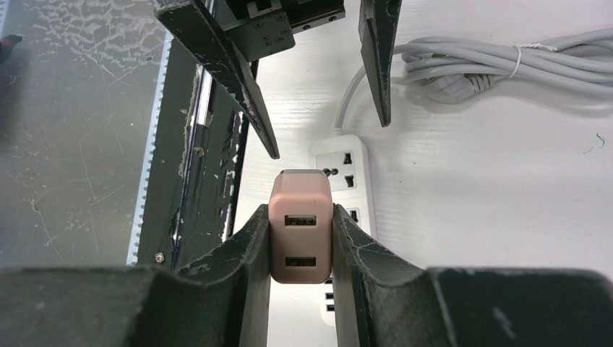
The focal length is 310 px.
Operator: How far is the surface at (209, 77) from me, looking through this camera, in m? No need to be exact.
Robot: 0.36 metres.
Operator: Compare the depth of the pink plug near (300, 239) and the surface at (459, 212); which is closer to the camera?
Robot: Closer: the pink plug near (300, 239)
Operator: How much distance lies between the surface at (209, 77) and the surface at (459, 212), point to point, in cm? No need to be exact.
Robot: The distance is about 30 centimetres.
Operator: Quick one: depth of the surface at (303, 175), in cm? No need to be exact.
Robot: Close to 14 centimetres.
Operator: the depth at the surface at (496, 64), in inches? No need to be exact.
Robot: Looks like 9 inches.
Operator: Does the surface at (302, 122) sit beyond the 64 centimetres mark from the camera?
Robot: no
